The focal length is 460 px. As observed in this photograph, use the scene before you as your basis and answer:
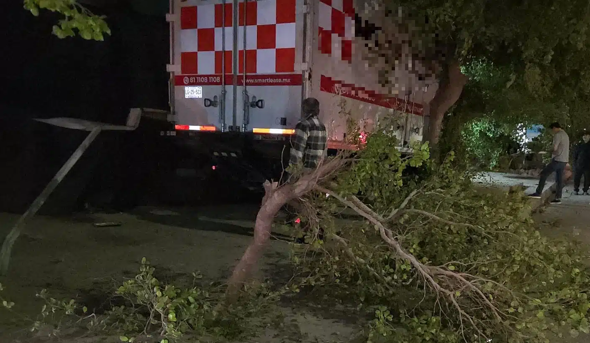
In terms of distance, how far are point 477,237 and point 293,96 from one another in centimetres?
267

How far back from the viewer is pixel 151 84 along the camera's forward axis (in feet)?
26.7

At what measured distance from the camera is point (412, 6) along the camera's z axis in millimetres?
6074

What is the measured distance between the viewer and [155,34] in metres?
8.19

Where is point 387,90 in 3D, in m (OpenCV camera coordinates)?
(1.35, -1.18, 6.81)

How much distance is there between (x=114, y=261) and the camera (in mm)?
4688

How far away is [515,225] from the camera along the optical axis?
3389mm

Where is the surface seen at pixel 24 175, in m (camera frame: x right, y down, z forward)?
(-3.86, 0.06, 6.63)

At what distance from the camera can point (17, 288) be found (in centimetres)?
389

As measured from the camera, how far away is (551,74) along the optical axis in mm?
8172

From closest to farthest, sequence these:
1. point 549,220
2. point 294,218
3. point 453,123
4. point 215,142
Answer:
point 294,218
point 215,142
point 549,220
point 453,123

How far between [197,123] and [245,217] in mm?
1743

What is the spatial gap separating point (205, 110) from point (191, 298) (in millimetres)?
3567

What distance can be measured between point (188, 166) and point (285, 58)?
2919 millimetres

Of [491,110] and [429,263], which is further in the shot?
[491,110]

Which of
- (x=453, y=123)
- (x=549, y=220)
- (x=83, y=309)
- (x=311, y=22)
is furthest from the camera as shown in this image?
(x=453, y=123)

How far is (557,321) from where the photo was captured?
10.0 ft

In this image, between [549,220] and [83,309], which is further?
[549,220]

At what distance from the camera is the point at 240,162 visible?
20.6ft

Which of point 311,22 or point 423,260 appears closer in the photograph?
point 423,260

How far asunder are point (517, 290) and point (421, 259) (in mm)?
711

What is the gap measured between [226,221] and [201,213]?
67 cm

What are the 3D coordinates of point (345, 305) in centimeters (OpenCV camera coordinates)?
(42, 112, 387)
